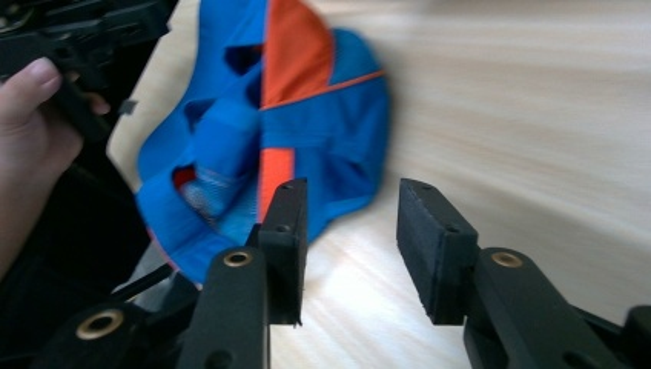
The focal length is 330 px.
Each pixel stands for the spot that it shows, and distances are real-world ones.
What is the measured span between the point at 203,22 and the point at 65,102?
13.3 cm

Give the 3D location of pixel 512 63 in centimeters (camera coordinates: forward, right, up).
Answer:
(14.0, 7.9, 5.1)

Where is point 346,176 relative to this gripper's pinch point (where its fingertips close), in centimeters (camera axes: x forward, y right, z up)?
(5.0, 0.1, 1.0)

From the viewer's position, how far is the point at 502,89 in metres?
0.140

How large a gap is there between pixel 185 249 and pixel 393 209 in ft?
0.438

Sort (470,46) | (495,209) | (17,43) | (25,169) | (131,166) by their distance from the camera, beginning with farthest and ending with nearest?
1. (131,166)
2. (25,169)
3. (17,43)
4. (470,46)
5. (495,209)

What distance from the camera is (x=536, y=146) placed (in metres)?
0.126

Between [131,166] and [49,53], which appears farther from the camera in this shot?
[131,166]

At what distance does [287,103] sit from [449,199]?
0.281ft

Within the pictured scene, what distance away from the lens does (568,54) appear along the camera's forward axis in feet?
0.420

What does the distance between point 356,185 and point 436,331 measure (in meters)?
0.071

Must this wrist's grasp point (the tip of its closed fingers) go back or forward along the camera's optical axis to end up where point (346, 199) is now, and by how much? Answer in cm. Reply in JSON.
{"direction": "forward", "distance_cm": 5.2}

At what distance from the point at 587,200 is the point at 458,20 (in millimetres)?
102

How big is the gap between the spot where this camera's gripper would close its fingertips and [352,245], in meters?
0.055

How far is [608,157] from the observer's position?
11.2 cm

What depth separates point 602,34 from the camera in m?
0.123

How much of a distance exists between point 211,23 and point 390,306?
0.828 feet

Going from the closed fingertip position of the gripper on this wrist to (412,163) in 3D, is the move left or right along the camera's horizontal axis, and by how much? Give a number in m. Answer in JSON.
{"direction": "right", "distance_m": 0.032}

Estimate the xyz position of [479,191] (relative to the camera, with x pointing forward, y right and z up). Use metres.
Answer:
(0.134, 0.062, -0.003)

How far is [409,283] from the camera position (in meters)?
0.141

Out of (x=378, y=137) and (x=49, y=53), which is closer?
(x=378, y=137)

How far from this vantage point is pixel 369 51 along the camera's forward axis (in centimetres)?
16.7

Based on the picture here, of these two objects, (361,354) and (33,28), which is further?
(33,28)

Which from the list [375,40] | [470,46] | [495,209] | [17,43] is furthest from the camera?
[17,43]

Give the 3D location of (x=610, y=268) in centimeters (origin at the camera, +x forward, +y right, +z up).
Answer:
(10.4, 8.9, -2.6)

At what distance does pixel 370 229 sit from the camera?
159 mm

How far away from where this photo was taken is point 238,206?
0.211 meters
